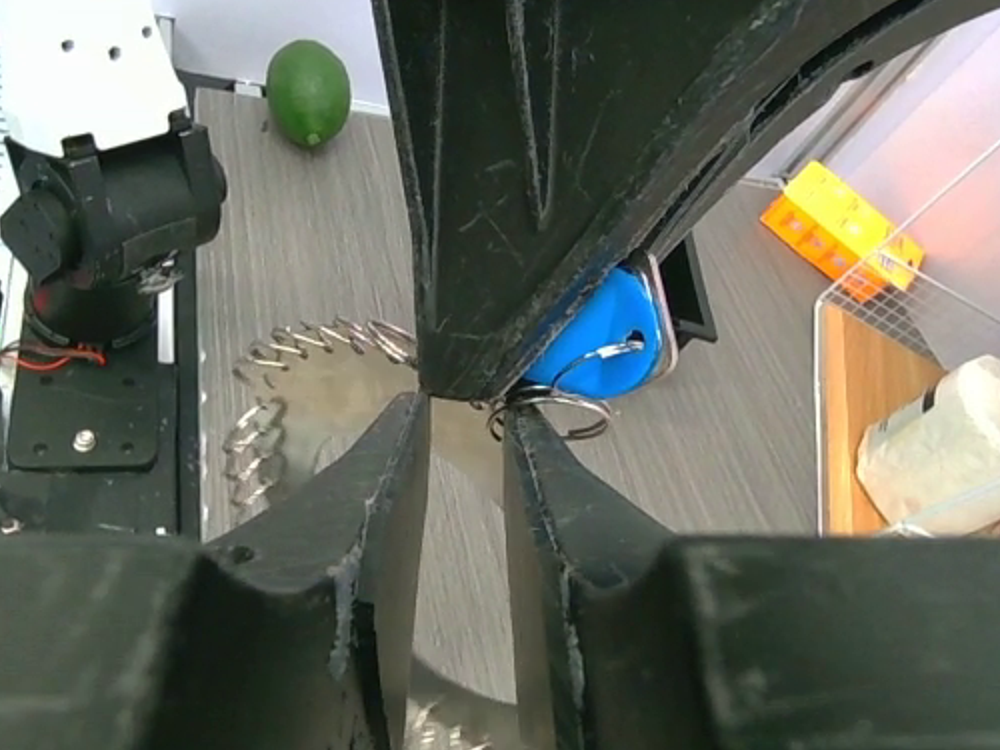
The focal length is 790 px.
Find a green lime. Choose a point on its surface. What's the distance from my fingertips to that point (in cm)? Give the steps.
Where the fingertips would meet: pixel (462, 416), depth ≈ 14.9 cm
Green lime: pixel (313, 93), depth ≈ 57.4 cm
Ahead = object depth - fingertip depth = 57.4 - 14.9 = 42.5 cm
Right of the fingertips ≈ -11.8 cm
Down from the fingertips ≈ -18.6 cm
Total distance = sqrt(ahead^2 + right^2 + down^2) = sqrt(42.5^2 + (-11.8)^2 + (-18.6)^2) = 47.9 cm
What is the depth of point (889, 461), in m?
0.575
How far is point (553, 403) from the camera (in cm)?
13.3
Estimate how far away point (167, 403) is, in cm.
43.4
